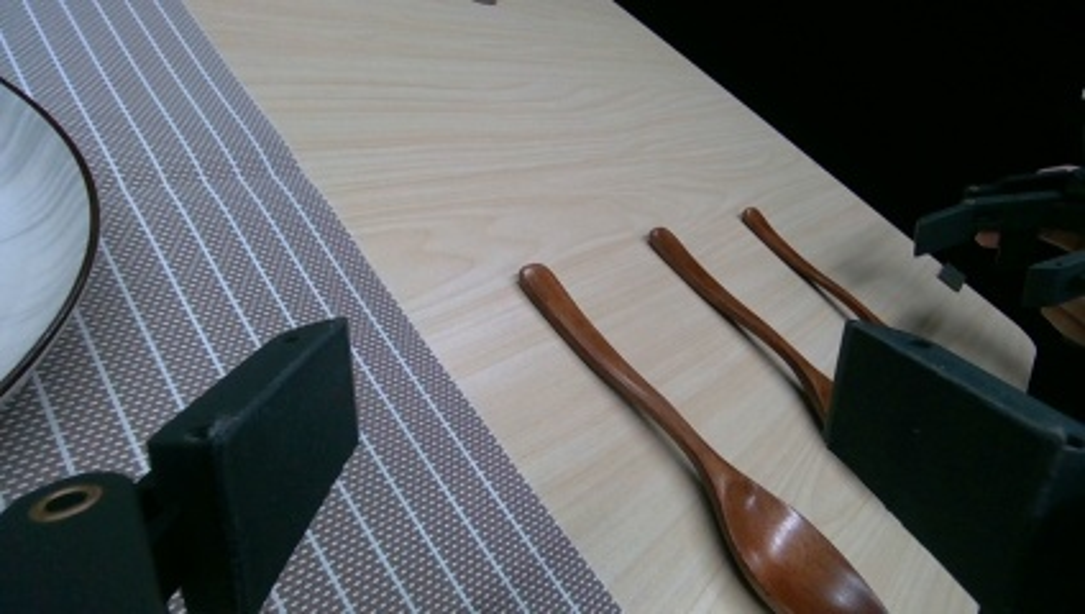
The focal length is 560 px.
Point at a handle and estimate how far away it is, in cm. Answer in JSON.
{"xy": [541, 285], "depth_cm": 24.0}
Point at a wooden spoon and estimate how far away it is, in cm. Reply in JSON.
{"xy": [799, 574], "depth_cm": 18.1}
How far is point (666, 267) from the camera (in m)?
0.303
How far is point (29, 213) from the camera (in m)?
0.151
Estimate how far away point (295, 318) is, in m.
0.185
